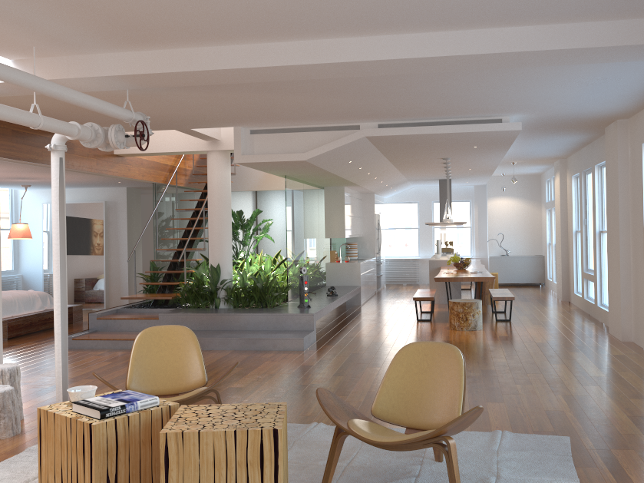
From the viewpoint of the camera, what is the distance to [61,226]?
5710 millimetres

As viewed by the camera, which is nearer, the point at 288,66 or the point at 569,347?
the point at 288,66

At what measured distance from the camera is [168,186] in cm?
1195

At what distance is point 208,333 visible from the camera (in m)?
8.67

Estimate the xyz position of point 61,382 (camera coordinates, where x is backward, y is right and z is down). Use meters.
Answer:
(-5.62, -2.11, 1.14)

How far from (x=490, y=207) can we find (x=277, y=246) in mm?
5961

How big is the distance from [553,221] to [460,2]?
1151cm

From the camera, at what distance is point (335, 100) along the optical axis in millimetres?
6750

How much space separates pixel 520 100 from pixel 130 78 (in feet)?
12.6

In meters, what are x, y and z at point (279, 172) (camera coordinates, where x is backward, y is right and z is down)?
(-9.70, -0.61, -0.98)

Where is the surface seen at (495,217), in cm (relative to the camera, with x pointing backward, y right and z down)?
(-1683, 433, -59)

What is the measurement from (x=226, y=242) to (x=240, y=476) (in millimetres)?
6669

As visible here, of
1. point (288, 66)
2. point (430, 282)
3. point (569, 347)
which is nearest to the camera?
point (288, 66)

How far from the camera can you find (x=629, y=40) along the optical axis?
177 inches

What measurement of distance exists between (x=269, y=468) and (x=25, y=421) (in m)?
3.01

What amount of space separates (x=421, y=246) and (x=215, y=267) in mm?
9122

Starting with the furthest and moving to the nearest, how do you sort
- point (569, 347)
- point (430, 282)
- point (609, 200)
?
point (430, 282)
point (609, 200)
point (569, 347)

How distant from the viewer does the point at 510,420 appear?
4.96 metres

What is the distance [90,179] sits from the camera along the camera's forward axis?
1133 cm

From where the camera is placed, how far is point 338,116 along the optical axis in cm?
765

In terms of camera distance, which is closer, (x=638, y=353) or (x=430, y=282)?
(x=638, y=353)

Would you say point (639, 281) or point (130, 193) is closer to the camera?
point (639, 281)

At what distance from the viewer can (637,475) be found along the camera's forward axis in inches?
149
